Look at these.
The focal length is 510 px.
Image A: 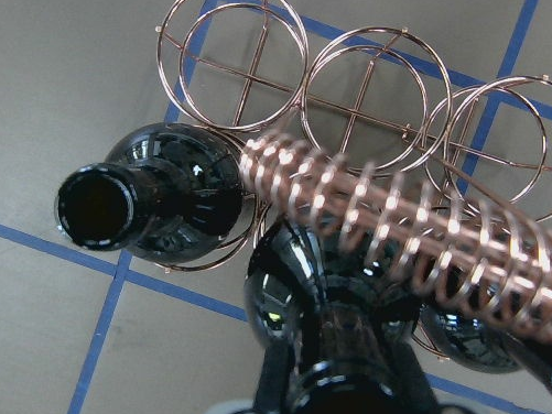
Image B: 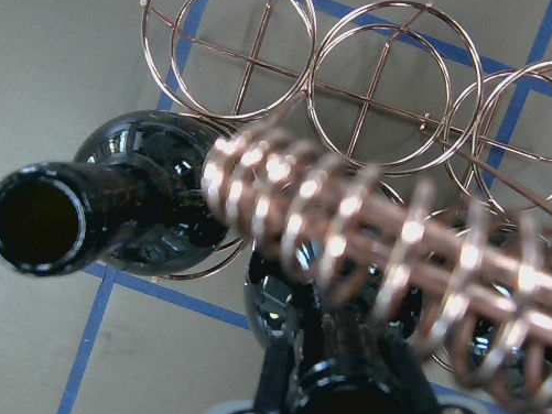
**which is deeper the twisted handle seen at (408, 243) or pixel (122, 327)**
pixel (122, 327)

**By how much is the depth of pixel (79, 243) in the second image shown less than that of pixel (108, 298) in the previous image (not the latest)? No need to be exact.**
12 inches

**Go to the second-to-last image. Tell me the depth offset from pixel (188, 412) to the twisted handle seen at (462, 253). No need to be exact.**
-14 inches

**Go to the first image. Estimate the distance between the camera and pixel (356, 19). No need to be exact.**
15 inches

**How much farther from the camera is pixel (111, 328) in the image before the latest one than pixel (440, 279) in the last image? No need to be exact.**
12 inches

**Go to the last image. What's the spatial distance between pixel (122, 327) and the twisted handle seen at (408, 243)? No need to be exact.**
12 inches

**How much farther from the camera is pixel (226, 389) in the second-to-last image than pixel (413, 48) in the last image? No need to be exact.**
3 inches

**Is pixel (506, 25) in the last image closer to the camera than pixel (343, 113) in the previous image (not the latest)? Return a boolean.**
true

